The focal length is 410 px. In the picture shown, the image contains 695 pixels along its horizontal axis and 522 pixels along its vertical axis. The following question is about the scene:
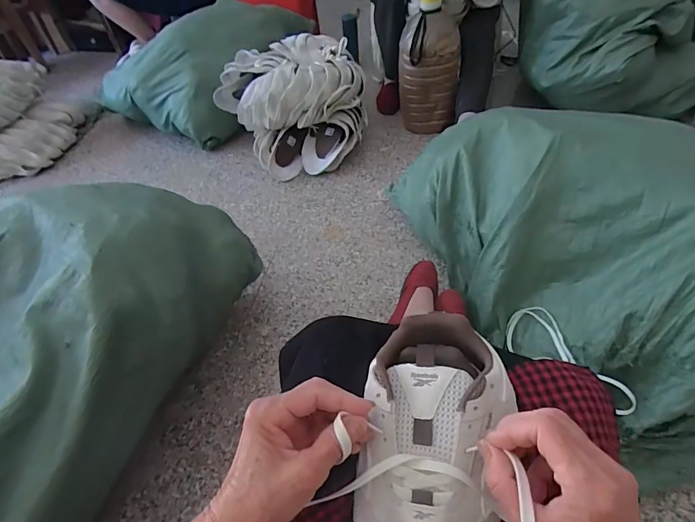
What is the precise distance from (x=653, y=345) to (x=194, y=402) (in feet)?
2.73

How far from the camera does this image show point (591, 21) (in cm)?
112.7

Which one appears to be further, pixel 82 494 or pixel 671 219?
pixel 671 219

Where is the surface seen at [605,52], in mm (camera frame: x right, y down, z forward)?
(726, -587, 1140)

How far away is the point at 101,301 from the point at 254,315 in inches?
16.72

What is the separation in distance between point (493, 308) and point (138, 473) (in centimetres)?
73.4

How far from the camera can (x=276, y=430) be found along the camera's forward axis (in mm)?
298

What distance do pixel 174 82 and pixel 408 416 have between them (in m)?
1.33

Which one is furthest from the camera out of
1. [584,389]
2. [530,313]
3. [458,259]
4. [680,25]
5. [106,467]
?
[680,25]

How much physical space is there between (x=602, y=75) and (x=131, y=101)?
1498mm

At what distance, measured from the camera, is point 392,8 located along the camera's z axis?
50.50 inches

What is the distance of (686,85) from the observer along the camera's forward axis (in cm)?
120.9

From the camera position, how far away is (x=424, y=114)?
1354 mm

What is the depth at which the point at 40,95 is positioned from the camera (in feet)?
4.87

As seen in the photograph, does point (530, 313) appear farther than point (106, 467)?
Yes

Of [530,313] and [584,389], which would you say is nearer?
[584,389]

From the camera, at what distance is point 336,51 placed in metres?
1.31

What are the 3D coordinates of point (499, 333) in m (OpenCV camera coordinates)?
(0.298, 0.142, 0.797)

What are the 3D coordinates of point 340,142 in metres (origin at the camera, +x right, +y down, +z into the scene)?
(-0.023, -0.379, 1.295)

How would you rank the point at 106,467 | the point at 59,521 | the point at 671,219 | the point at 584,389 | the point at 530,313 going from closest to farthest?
the point at 584,389 < the point at 59,521 < the point at 106,467 < the point at 671,219 < the point at 530,313

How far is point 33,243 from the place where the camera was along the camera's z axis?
614 millimetres

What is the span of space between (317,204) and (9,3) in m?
1.77

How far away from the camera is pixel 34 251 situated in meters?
0.61
